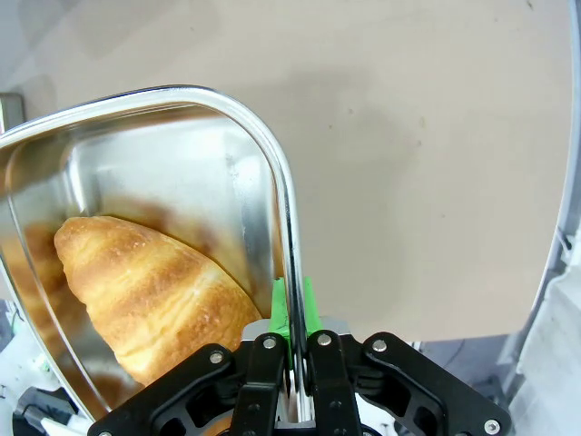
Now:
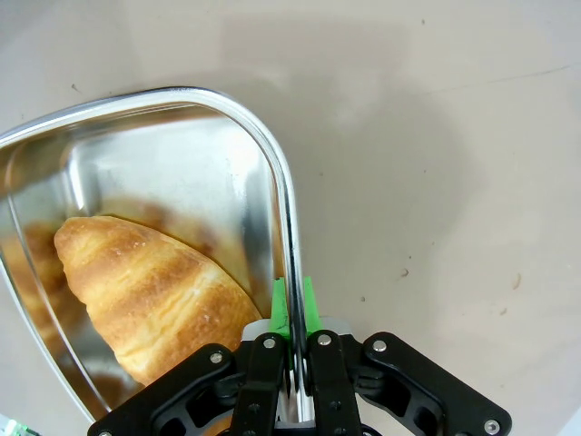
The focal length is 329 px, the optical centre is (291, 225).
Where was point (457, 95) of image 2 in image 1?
[362, 29]
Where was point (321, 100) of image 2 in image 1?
[303, 34]
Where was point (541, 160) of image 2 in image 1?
[414, 55]
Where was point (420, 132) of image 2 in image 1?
[346, 44]
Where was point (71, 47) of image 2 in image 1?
[193, 13]
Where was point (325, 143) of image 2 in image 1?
[305, 51]
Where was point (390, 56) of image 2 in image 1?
[331, 16]
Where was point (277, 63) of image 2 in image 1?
[285, 21]
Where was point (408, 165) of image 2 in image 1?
[342, 58]
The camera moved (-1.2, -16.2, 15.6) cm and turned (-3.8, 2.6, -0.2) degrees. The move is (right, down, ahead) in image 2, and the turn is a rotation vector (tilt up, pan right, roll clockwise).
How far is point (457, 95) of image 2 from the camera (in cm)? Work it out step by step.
In image 1: (362, 29)
Lens distortion: too large to triangulate
Estimated depth ≈ 12.3 cm
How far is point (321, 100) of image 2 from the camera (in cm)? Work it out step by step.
In image 1: (303, 34)
Lens distortion: too large to triangulate
Estimated depth ≈ 12.7 cm
